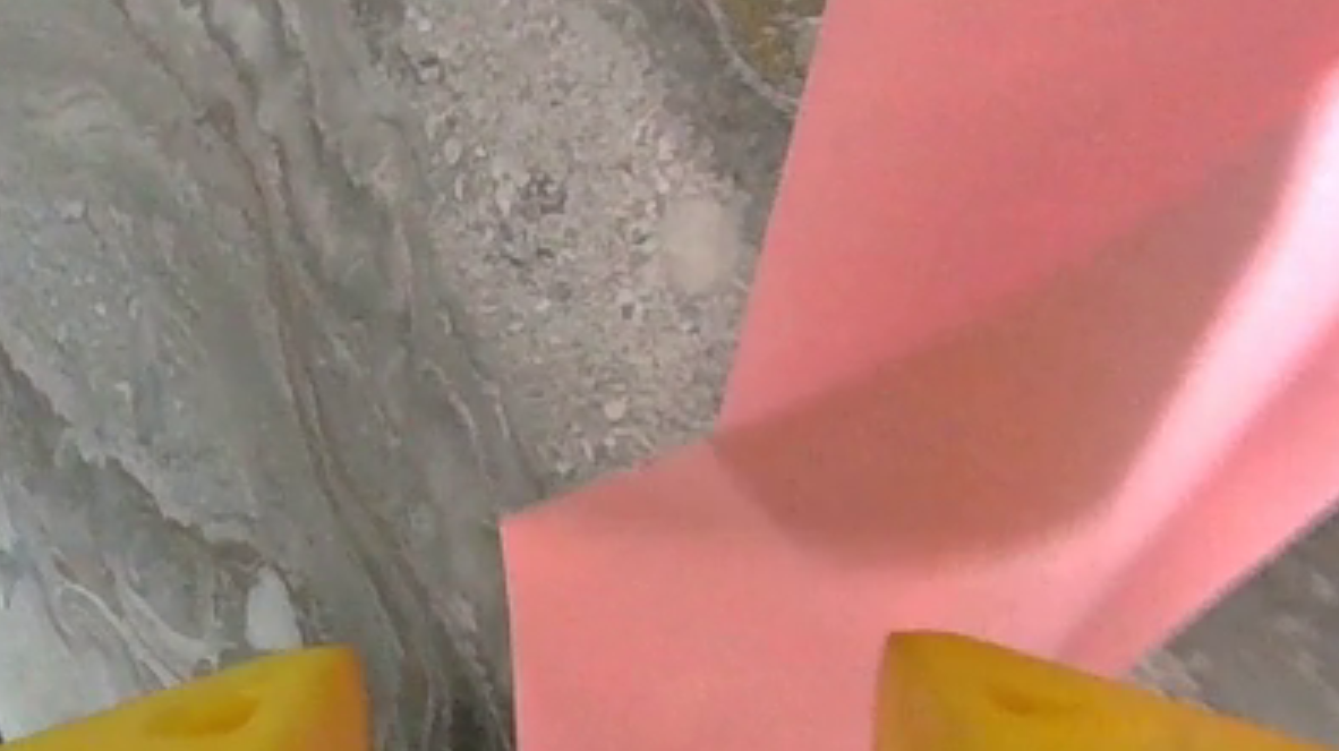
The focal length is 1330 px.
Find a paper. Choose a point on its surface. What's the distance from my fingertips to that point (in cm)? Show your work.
Where the fingertips would meet: at (624, 704), depth ≈ 9.3 cm
Paper: at (1228, 124), depth ≈ 11.4 cm
Ahead = object depth - fingertip depth = 11.4 - 9.3 = 2.1 cm
Right of the fingertips ≈ 5.2 cm
Down from the fingertips ≈ -4.2 cm
Straight-line distance = √(ahead² + right² + down²) = √(2.1² + 5.2² + (-4.2)²) = 7.0 cm
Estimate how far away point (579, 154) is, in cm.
17.3
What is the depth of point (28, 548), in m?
0.321
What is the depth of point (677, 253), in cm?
16.2
